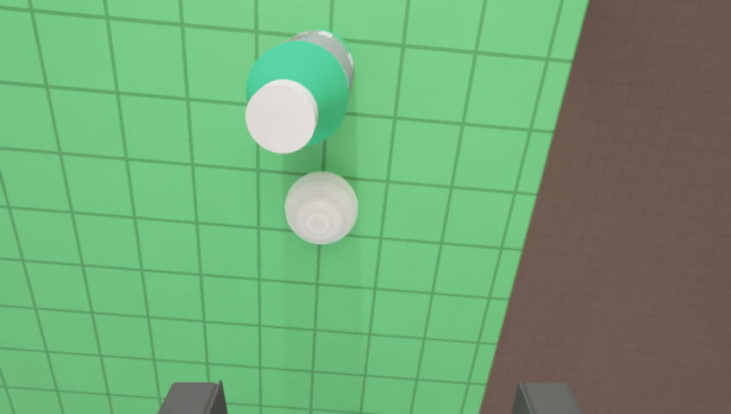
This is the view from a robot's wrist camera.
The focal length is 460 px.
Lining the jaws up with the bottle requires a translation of 34 millimetres to the left and 65 millimetres up.
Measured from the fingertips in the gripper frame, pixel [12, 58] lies 267 millimetres to the left, 60 millimetres up and 261 millimetres forward.
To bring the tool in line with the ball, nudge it left.
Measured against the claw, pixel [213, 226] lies left.
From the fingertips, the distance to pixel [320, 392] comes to 381 millimetres.
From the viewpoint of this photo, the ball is 331 millimetres away.
